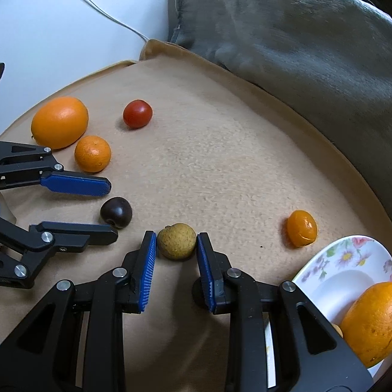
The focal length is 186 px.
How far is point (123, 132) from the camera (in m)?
0.195
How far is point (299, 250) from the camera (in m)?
0.113
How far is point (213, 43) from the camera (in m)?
0.221
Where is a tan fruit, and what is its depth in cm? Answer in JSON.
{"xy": [176, 246], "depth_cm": 10.9}
